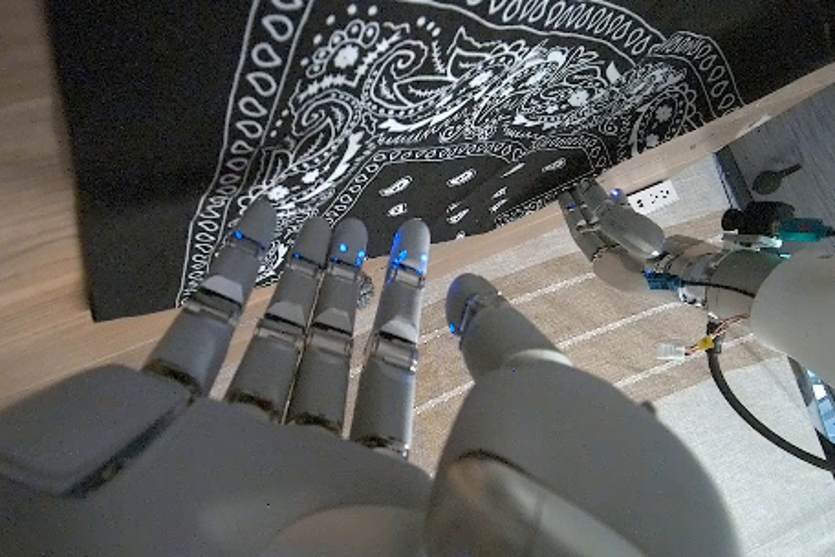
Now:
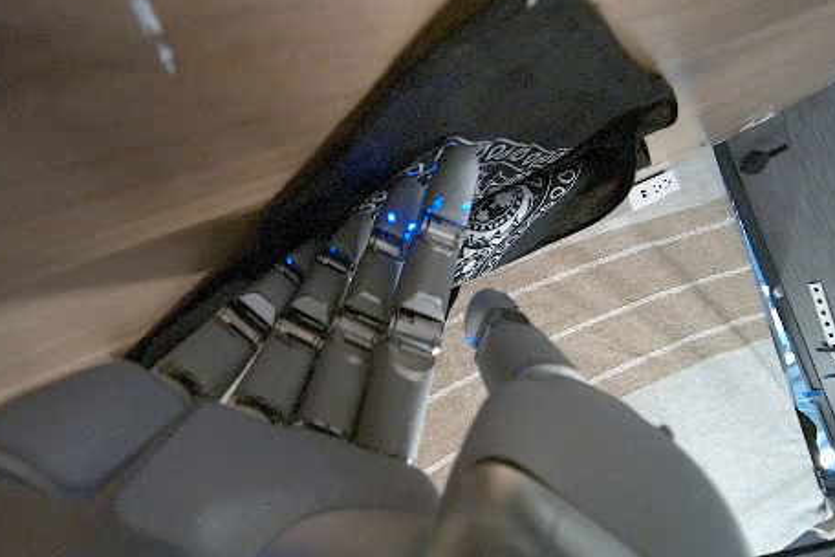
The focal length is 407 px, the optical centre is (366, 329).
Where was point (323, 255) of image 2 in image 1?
moved
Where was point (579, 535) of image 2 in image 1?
moved
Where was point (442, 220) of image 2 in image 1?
moved
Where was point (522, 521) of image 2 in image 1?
moved
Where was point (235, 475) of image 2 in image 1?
on the gripper
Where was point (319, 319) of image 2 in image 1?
moved
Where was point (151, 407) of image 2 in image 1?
on the gripper
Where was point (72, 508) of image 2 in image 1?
on the gripper
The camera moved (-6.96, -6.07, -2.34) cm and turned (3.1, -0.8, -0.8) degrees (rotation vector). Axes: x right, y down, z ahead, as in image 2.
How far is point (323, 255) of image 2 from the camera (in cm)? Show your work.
Match in image 1: it moved, so can't triangulate
Estimated depth ≈ 11.2 cm
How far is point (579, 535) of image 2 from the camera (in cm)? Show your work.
Match in image 1: it moved, so can't triangulate
Estimated depth ≈ 4.9 cm
